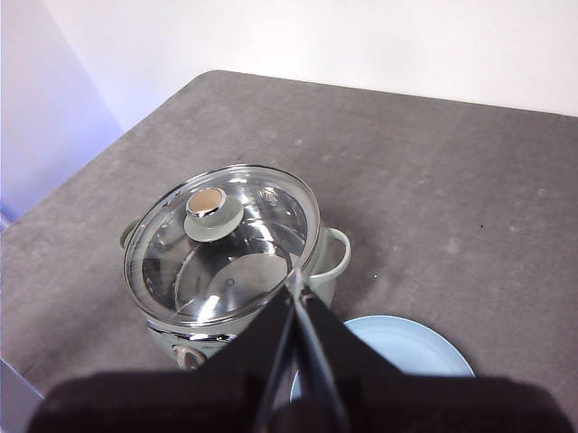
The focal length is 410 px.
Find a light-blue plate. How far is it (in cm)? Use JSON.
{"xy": [414, 347], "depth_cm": 47.3}
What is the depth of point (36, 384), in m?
0.553
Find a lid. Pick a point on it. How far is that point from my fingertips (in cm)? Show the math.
Where the fingertips would meet: at (296, 293), depth: about 13.4 cm
Lid: at (213, 250), depth: about 58.3 cm
Ahead = object depth - fingertip depth = 58.3 - 13.4 = 44.9 cm
Right of the fingertips: about -11.9 cm
Down from the fingertips: about 2.4 cm
Distance = sqrt(ahead^2 + right^2 + down^2) = sqrt(44.9^2 + (-11.9)^2 + 2.4^2) = 46.5 cm
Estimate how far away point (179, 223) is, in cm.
52.3
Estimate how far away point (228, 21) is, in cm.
96.1
